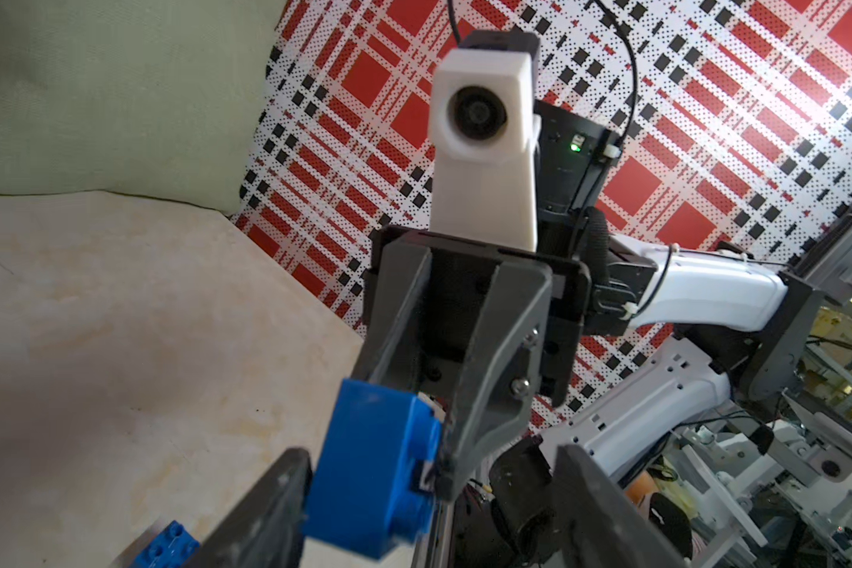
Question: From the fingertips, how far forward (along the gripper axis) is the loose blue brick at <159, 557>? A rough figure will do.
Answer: Looks like 0.08 m.

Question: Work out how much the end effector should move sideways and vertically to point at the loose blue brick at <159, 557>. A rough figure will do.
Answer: Approximately 0.17 m left and 0.19 m down.

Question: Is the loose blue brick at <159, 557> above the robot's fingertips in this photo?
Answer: No.

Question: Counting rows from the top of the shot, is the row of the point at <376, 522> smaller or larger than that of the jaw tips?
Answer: The row number is larger for the point at <376, 522>.

